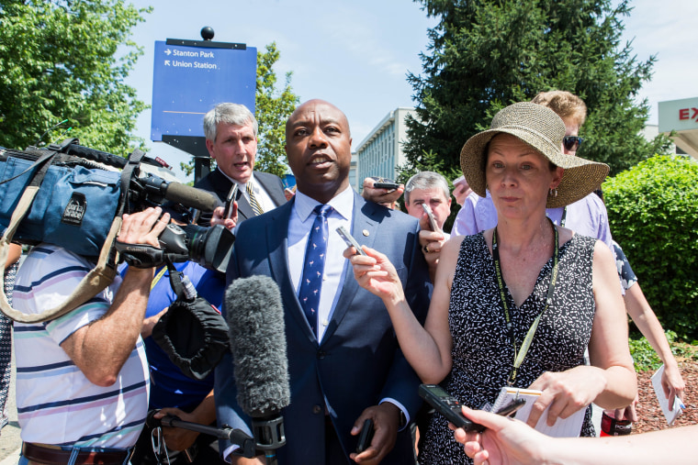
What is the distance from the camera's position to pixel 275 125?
15.2m

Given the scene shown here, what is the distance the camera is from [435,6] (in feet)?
55.1

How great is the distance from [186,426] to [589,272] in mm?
1769

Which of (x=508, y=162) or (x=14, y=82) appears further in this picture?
(x=14, y=82)

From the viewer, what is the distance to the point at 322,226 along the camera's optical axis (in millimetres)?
2156

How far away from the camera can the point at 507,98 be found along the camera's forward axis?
15.6 metres

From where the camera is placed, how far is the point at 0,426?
11.8ft

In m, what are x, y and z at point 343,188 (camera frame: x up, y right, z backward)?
(0.22, -0.03, -2.31)

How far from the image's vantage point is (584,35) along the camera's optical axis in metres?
15.8

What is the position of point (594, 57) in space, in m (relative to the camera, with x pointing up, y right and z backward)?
(5.83, 8.16, -15.22)

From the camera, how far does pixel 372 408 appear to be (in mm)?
1873

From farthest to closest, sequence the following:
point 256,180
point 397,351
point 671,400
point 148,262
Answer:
point 256,180
point 671,400
point 397,351
point 148,262

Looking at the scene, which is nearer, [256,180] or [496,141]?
[496,141]

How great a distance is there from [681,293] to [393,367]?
697 centimetres

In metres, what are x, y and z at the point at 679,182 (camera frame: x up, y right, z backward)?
(0.78, 5.07, -7.04)

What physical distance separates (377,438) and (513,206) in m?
1.09

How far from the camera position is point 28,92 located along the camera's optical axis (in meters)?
14.1

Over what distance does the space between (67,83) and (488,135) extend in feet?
58.0

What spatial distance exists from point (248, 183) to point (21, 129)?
14880 millimetres

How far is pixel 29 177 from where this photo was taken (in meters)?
1.78

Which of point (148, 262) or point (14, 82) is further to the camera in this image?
point (14, 82)

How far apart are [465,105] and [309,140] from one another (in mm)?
15072

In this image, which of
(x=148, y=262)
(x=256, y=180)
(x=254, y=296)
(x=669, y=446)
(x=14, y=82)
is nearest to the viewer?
(x=669, y=446)
